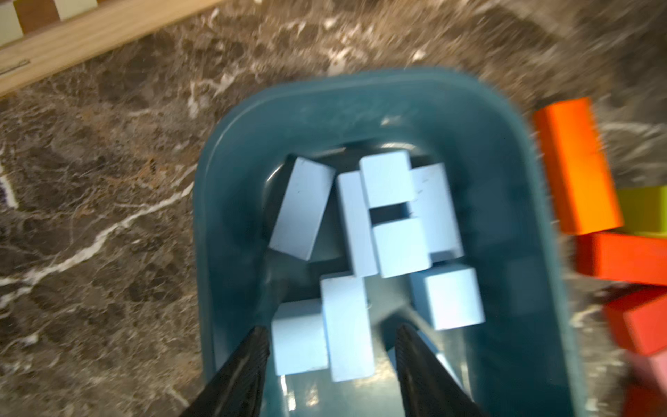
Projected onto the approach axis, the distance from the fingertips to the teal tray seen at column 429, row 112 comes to 8.4 cm.
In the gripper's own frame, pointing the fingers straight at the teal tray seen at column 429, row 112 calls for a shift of 6.0 cm right and 7.0 cm up.
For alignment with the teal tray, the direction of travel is right.
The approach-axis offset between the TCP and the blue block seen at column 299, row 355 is 2.2 cm.
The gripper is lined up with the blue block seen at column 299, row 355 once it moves 1.6 cm left and 4.8 cm down.
